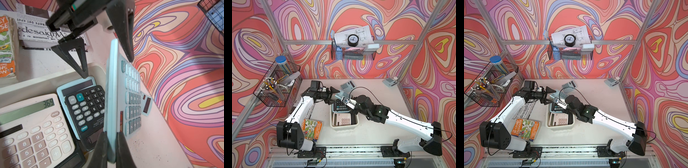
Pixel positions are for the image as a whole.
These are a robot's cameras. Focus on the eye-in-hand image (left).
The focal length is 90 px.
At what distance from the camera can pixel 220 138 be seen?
0.43m

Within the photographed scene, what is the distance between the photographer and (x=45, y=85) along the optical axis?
224mm

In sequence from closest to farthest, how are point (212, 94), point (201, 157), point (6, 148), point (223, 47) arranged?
1. point (6, 148)
2. point (223, 47)
3. point (212, 94)
4. point (201, 157)

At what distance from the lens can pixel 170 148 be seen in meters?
0.48

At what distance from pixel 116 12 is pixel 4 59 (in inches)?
13.01

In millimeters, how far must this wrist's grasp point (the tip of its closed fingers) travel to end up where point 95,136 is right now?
157

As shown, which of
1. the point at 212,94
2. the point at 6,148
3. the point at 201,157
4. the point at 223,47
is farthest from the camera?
the point at 201,157

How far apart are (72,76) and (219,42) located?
557mm

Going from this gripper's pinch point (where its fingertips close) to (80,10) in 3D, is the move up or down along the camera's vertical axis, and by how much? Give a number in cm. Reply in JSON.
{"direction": "up", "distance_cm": 13.4}

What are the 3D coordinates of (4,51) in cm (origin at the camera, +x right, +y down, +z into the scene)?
(-29.5, -8.3, 26.3)

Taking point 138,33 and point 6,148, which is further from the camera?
point 138,33

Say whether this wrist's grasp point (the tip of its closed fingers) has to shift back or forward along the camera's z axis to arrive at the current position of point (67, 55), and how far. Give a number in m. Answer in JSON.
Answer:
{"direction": "forward", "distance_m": 0.081}

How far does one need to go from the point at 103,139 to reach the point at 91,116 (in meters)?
0.18

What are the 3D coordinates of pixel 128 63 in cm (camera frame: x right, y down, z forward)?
(2.4, -3.0, 14.1)

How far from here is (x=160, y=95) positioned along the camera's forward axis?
0.58m

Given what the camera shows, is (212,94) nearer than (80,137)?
No

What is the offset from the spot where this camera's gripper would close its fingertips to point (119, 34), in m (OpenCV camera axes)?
(0.007, -0.112, 0.028)

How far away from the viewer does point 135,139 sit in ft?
1.34

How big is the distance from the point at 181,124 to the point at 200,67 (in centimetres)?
30.7

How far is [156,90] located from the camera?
0.59 meters

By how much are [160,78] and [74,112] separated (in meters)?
0.51

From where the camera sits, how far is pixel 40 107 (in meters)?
0.23

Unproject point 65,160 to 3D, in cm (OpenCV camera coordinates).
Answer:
(-10.6, 16.1, 21.6)

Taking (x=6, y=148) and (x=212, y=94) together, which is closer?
(x=6, y=148)

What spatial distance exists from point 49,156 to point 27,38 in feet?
1.17

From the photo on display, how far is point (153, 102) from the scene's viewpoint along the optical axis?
1.874ft

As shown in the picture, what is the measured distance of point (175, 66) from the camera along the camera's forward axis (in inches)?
19.26
